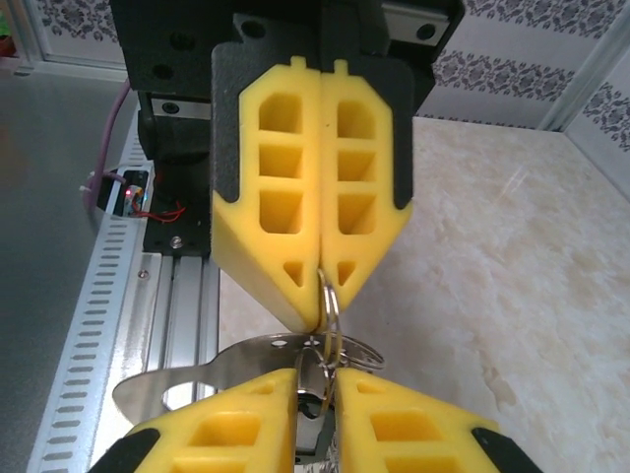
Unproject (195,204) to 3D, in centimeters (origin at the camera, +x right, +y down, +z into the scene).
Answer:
(-14.1, -4.3, 45.6)

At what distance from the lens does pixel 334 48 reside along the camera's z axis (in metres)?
0.097

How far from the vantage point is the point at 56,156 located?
48.0 centimetres

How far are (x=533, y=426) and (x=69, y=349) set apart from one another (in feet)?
1.417

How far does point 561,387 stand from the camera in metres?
0.402

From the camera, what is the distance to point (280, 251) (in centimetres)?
9.0

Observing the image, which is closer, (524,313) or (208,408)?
(208,408)

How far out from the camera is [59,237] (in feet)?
1.322

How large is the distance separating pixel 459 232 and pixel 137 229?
1.350 ft

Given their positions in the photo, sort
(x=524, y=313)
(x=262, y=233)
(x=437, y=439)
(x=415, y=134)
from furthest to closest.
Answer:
(x=415, y=134) → (x=524, y=313) → (x=262, y=233) → (x=437, y=439)

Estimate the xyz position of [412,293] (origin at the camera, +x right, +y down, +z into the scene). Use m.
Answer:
(0.113, 0.061, 0.447)

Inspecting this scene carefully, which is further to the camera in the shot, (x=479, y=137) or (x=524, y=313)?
(x=479, y=137)

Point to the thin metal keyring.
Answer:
(330, 315)

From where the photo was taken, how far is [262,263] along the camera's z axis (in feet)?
0.293

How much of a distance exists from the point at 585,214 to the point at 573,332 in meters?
0.268

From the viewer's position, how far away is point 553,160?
2.396 feet

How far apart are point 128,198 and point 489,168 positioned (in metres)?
0.568

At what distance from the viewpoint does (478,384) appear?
38.6 centimetres
